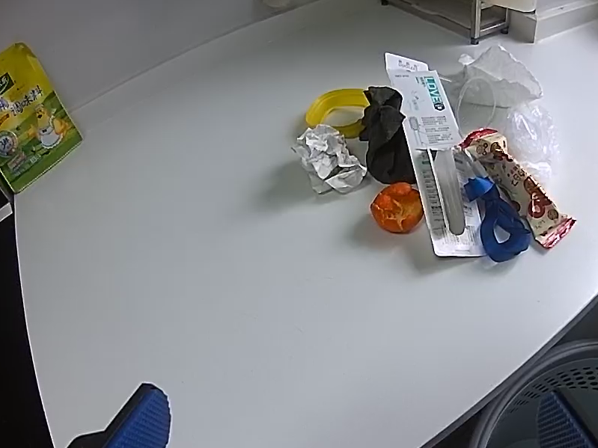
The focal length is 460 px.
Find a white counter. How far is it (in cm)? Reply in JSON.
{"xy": [242, 298], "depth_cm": 37.1}
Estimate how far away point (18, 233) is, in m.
0.45
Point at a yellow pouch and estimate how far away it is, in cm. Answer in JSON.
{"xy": [22, 118], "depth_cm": 47.4}
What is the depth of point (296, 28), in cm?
66.4
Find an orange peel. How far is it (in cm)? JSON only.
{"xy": [396, 207], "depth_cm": 38.2}
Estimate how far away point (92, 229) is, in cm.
44.0
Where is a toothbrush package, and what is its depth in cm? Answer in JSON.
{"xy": [432, 149], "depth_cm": 40.1}
